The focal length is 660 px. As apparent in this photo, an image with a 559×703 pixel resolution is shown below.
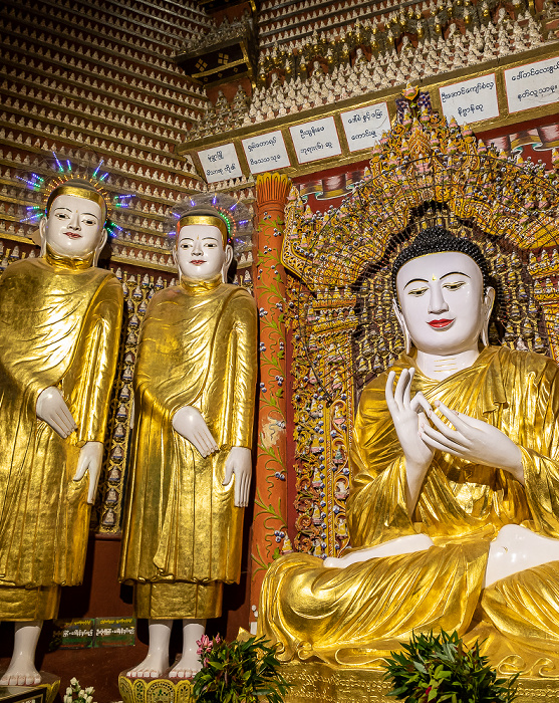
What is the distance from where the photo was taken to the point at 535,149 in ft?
16.1

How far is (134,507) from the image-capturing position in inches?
167

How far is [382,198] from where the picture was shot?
14.8ft

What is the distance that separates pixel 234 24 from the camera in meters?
6.29

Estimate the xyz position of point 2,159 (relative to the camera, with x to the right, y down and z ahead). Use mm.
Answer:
(-2196, -1524, 5246)

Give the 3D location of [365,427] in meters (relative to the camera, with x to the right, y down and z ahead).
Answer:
(0.54, 0.47, 4.14)

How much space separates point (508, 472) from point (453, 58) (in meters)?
3.41

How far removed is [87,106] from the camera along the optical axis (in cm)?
581

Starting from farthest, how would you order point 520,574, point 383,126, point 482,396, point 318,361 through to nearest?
point 383,126
point 318,361
point 482,396
point 520,574

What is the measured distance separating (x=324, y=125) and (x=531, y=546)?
3.70m

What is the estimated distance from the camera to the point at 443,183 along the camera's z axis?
425 centimetres

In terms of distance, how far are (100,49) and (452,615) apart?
558cm

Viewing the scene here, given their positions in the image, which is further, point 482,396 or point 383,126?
point 383,126

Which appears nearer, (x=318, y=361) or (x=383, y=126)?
(x=318, y=361)

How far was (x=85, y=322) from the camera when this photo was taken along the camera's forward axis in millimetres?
4656

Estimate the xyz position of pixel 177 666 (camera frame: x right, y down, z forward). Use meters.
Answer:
(-0.60, 1.84, 3.87)

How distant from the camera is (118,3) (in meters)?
6.37

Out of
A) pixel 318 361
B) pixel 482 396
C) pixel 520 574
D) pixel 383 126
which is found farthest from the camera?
pixel 383 126

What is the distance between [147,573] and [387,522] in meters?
1.53

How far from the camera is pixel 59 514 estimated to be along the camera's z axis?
4125mm

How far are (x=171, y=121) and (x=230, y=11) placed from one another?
1564mm

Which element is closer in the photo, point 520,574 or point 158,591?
point 520,574

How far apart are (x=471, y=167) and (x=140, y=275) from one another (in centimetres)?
272
